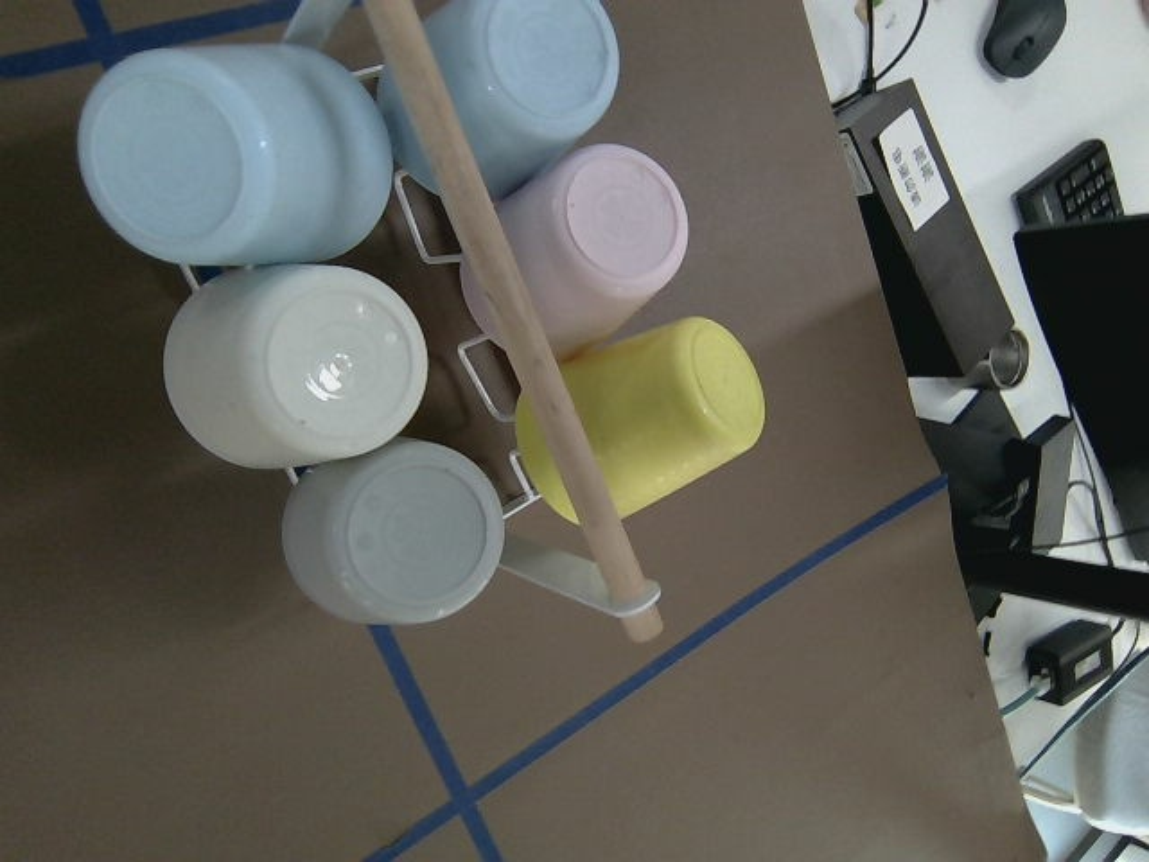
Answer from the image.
If a crop mistakenly cut the grey cup out of the photo, which half was kept, right or left?

Right

Before grasping, the arm should get the grey cup into the image centre. Should the camera yaw right or left?

Left

